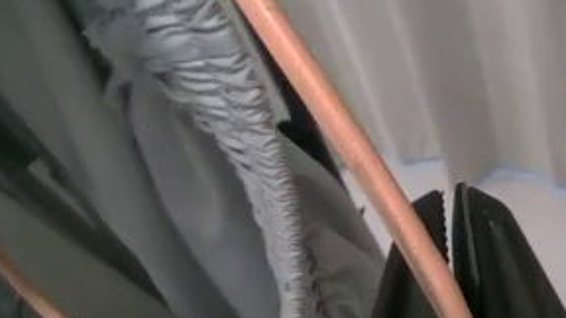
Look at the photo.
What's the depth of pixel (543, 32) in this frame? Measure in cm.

117.0 centimetres

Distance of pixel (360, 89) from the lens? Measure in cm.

155.4 centimetres

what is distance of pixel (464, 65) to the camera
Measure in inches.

53.4 inches

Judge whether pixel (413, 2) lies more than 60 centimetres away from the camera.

yes

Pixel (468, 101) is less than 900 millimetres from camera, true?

no

